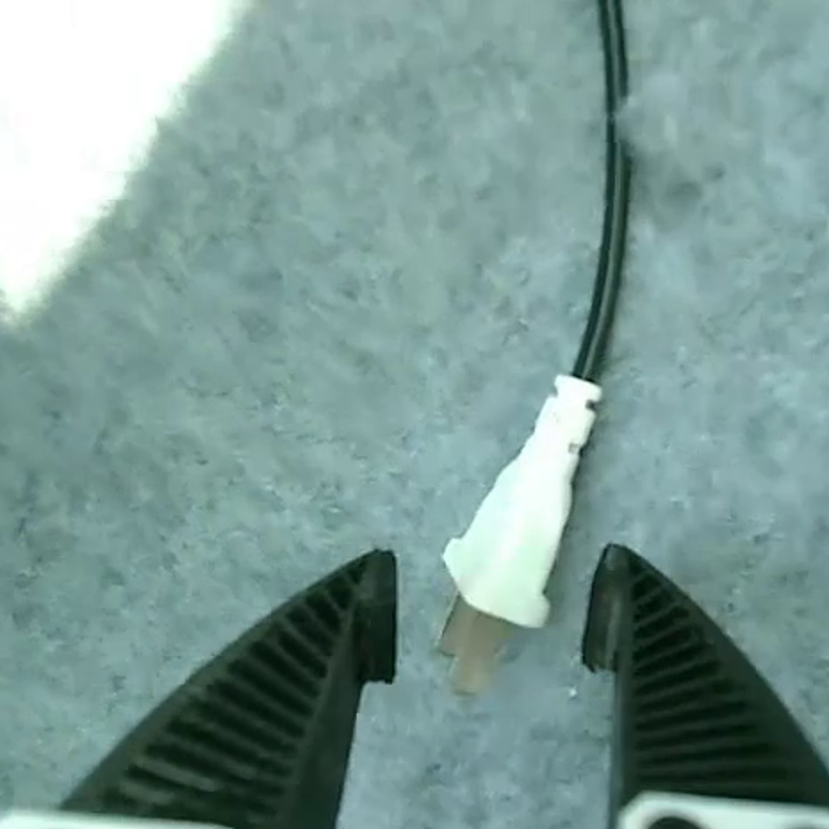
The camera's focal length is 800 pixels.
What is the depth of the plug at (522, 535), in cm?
13.3
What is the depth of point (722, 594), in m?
0.141
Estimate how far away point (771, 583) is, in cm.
14.0
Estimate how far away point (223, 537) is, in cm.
14.9
